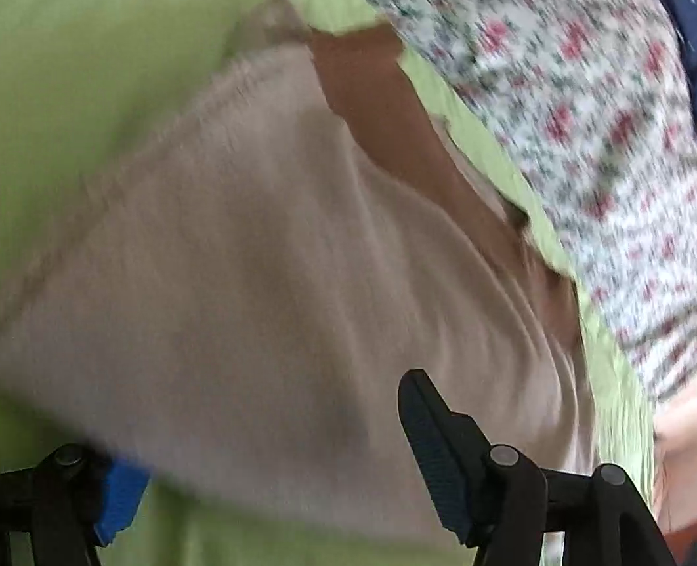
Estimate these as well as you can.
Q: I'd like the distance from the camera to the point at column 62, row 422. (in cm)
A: 8.5 centimeters
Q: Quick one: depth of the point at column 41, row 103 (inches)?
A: 4.4 inches
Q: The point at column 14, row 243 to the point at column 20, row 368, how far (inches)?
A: 1.6 inches
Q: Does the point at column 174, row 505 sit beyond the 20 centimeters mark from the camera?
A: No
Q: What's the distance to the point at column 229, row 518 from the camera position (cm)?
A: 11.0 centimeters
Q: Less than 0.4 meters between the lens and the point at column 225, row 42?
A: Yes
